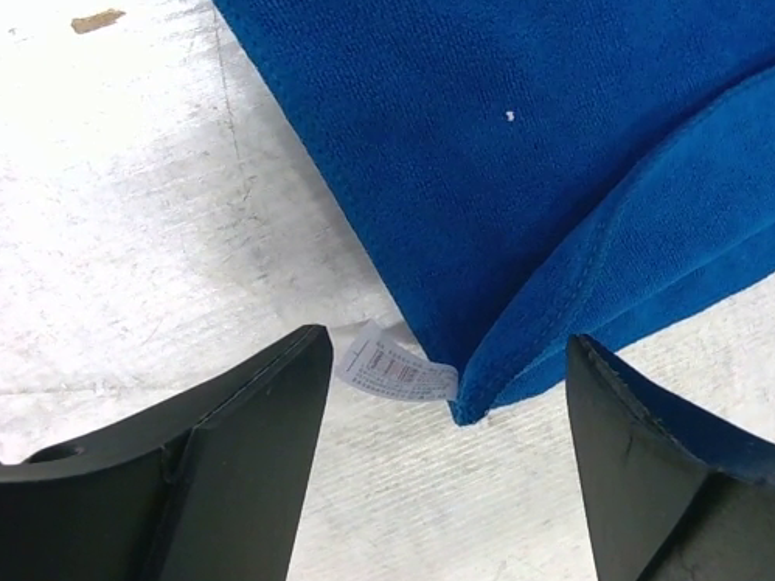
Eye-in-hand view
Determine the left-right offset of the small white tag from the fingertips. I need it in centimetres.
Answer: Lining my fingers up with the small white tag takes a sideways move of 2.3 cm to the left.
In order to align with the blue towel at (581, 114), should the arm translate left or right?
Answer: Horizontally, the blue towel is offset from the gripper to the right.
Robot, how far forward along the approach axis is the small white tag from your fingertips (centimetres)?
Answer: Only counting the approach direction, the small white tag is forward of the fingertip plane by 1.8 cm.
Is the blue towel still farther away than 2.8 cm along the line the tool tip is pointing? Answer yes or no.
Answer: Yes
